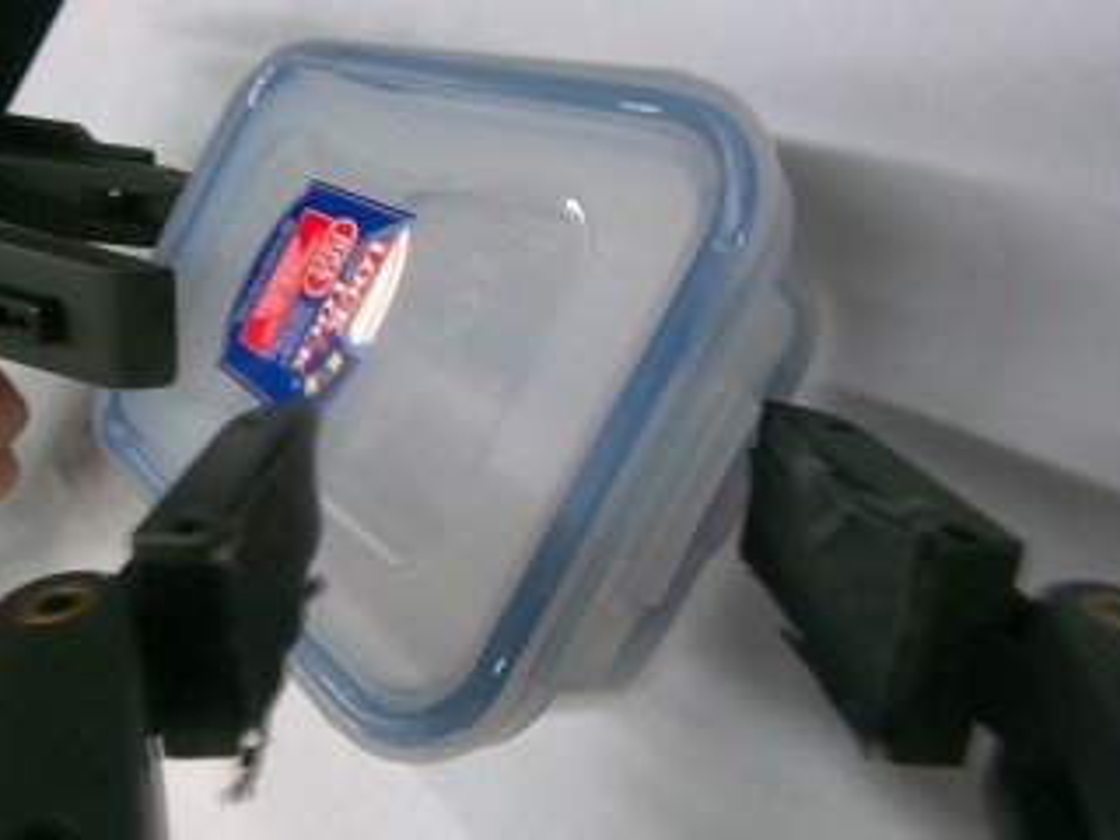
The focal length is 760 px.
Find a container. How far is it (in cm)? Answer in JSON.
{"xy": [477, 239], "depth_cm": 10.5}
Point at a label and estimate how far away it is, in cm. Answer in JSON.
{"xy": [316, 295], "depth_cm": 12.3}
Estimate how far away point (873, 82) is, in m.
0.129
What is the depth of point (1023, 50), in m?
0.116
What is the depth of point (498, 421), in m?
0.095
